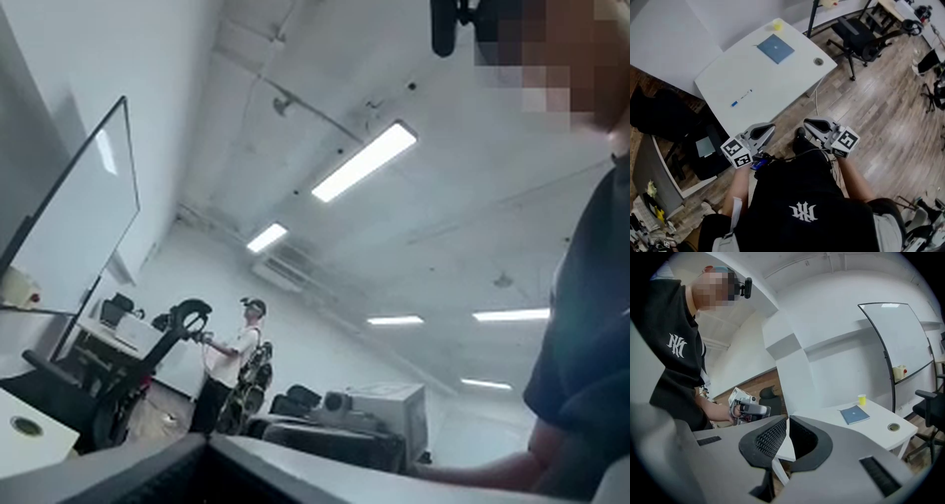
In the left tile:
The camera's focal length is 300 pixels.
### depth from camera for the spot at pixel (354, 149)
Round it.
3.0 m

### At what distance from the camera does the spot at pixel (428, 111) appear? Round it.
2.4 m

### Depth to the spot at pixel (205, 272), please. Round it.
4.7 m

### Would you say the spot at pixel (464, 132) lies more than 4.9 m from where the camera is?
No

### Need depth of the spot at pixel (323, 356) from the camera. Round it.
5.1 m

